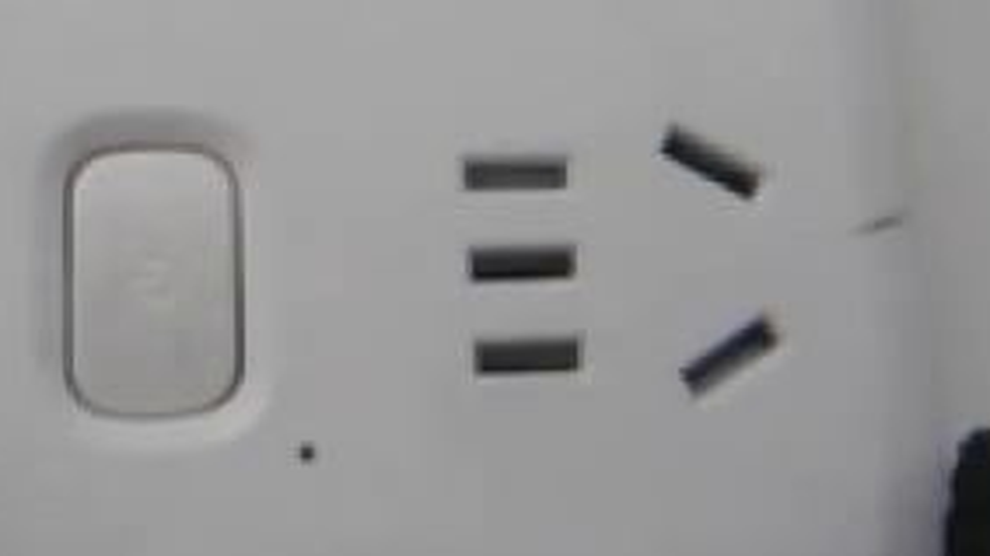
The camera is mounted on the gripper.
To bring the switch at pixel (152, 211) to the horizontal middle of the image, push it to the right.
The horizontal direction the power strip must move in the image to reach the switch is left.
